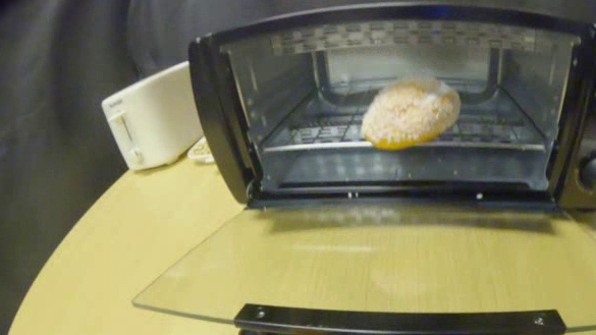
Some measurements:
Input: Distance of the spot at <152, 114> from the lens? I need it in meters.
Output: I'd estimate 0.460 meters.
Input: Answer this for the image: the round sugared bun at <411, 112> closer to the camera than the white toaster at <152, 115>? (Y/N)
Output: Y
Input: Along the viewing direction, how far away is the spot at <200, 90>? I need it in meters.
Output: Estimated at 0.246 meters.
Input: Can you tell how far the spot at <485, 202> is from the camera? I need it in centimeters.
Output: About 22.0 centimeters from the camera.
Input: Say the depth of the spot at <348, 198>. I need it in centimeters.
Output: Estimated at 25.7 centimeters.
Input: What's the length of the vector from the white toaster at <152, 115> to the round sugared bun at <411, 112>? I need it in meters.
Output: roughly 0.391 meters
